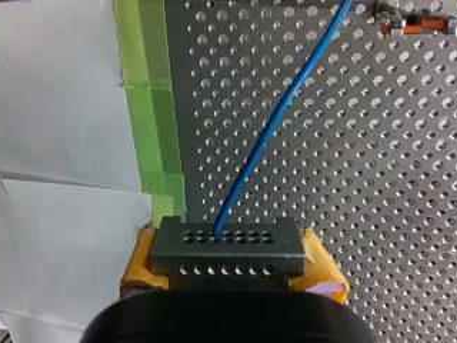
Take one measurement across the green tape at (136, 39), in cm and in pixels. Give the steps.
Actual span ≈ 4.8 cm
Opposite edges: (130, 112), (174, 107)
Span in pixels = sqrt((174 - 130)^2 + (112 - 107)^2) = 44 px
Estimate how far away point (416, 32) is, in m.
0.224
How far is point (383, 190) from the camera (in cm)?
43.0
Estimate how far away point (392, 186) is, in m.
0.428
